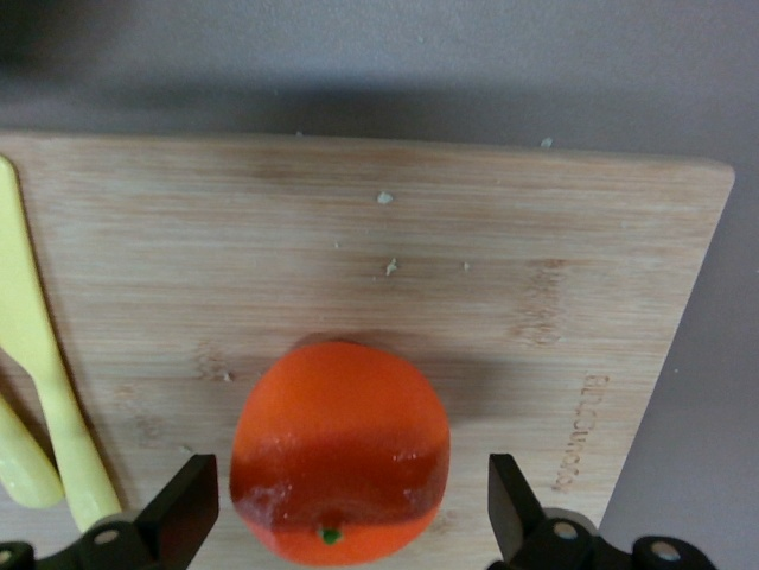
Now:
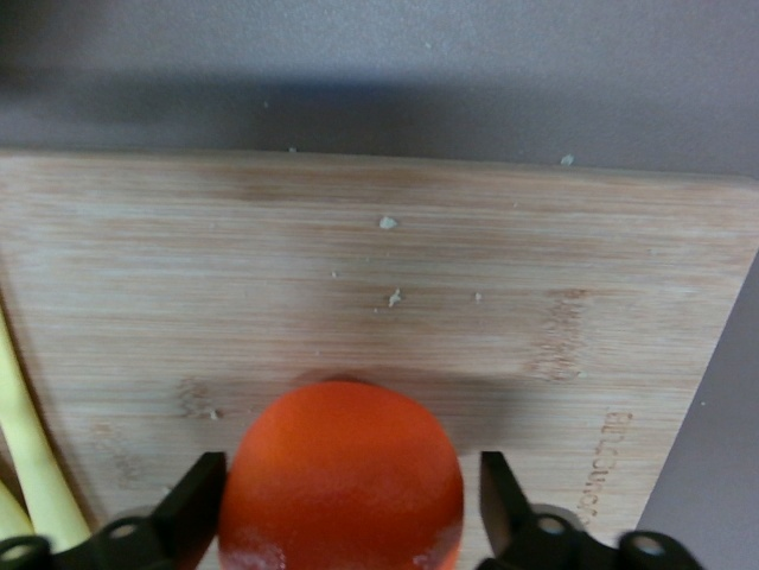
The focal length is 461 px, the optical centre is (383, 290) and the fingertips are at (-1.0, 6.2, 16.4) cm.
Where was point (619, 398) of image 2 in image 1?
[596, 362]
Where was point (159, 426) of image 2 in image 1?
[177, 388]
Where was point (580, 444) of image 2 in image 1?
[562, 406]
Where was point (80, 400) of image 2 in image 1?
[105, 363]
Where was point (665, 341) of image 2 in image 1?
[637, 308]
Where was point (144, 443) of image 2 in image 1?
[163, 404]
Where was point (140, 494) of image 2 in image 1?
[159, 453]
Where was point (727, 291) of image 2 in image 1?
[691, 261]
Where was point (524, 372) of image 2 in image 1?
[509, 336]
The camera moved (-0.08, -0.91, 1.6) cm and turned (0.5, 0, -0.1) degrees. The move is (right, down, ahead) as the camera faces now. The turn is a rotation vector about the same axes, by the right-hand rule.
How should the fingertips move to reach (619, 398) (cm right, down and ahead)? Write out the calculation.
Same point in image 1: (596, 362)
Lens distortion: small
Without the rotation = (596, 362) rotated by (-0.5, 0, 0.1) degrees = (596, 366)
Shift in y = 366 - 398 = -32 px
Pixels from centre = 366 - 290 = 76 px
Depth = (focal length × move down - pixels from centre × move ahead) / shift = (461 × (-0.91) - 76 × 1.6) / (-32) = (-419.51 - 121.6) / (-32) = -541.11 / (-32) = 16.9 cm
Right of the camera = (x - centre x) × depth / focal length = (619 - 383) × 16.9 / 461 = 8.7 cm
Down from the camera = (y - centre y) × depth / focal length = (398 - 290) × 16.9 / 461 = 4.0 cm
From the fingertips = (right, down, depth) - fingertips = (8.7, 4.0, 16.9) - (-1.0, 6.2, 16.4) = (9.7, -2.2, 0.5) cm
Between the fingers? no
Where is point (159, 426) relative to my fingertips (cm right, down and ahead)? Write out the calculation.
Same point in image 1: (177, 388)
Lens distortion: small
Without the rotation = (177, 388) rotated by (-0.5, 0, 0.1) degrees = (176, 392)
Shift in y = 392 - 426 = -34 px
Pixels from centre = 392 - 290 = 102 px
Depth = (focal length × move down - pixels from centre × move ahead) / shift = (461 × (-0.91) - 102 × 1.6) / (-34) = (-419.51 - 163.2) / (-34) = -582.71 / (-34) = 17.1 cm
Right of the camera = (x - centre x) × depth / focal length = (159 - 383) × 17.1 / 461 = -8.3 cm
Down from the camera = (y - centre y) × depth / focal length = (426 - 290) × 17.1 / 461 = 5.0 cm
From the fingertips = (right, down, depth) - fingertips = (-8.3, 5.0, 17.1) - (-1.0, 6.2, 16.4) = (-7.3, -1.2, 0.7) cm
Between the fingers? no
